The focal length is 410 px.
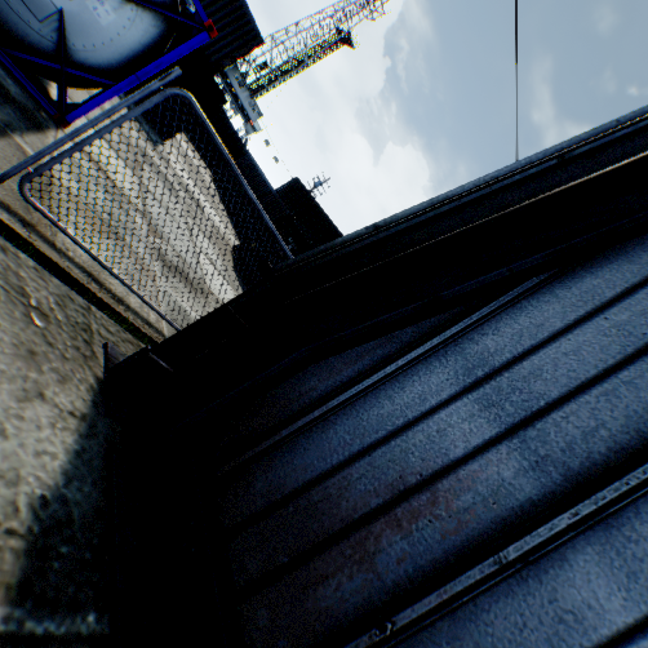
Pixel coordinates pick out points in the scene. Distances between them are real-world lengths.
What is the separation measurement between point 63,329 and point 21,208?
2.37 m

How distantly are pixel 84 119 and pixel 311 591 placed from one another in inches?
392

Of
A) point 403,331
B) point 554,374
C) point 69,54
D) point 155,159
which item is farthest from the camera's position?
point 155,159

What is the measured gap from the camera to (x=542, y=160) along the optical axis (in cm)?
284

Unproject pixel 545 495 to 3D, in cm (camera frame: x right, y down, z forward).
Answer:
(112, 86, 194)

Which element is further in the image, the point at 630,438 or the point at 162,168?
the point at 162,168

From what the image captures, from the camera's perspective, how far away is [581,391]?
217cm

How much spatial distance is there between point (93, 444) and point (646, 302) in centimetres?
355

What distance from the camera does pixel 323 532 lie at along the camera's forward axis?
2.29m

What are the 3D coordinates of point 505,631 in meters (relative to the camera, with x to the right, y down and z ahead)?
(0.81, 1.37, 1.69)

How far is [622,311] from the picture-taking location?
92.4 inches

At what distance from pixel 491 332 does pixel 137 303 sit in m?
4.98

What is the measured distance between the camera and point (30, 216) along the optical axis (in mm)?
4832

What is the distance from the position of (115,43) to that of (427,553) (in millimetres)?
8512

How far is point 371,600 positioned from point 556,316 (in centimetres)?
196

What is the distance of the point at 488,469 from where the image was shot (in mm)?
2126

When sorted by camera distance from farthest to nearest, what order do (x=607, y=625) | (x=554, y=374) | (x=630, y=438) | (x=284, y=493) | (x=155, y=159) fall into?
(x=155, y=159) → (x=284, y=493) → (x=554, y=374) → (x=630, y=438) → (x=607, y=625)

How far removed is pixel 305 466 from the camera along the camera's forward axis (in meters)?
2.58

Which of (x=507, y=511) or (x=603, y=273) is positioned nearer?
(x=507, y=511)

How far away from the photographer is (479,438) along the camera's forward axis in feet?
7.37

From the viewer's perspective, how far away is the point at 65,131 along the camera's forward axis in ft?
24.6

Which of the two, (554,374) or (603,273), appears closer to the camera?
(554,374)

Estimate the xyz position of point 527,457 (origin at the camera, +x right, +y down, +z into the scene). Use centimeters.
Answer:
(109, 72, 208)
